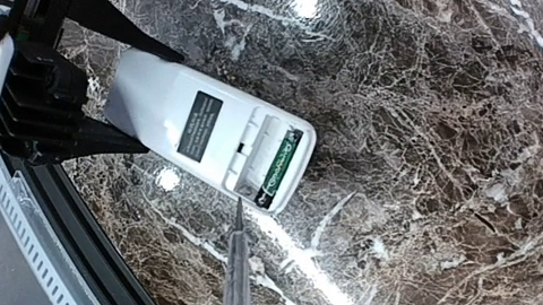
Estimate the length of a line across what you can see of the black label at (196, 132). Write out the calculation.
Real span ≈ 3.6 cm
Opposite edges: (188, 156), (210, 96)
Span in pixels = √((210 - 188)² + (156 - 96)²) = 64 px
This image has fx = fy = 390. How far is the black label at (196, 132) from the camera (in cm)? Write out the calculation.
Depth = focal length × real span / span in pixels = 390 × 3.6 / 64 = 21.9 cm
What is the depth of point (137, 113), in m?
0.227
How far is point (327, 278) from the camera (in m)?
0.237
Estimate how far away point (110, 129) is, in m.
0.231
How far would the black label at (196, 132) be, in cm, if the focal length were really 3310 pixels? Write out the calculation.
Depth = focal length × real span / span in pixels = 3310 × 3.6 / 64 = 186.2 cm
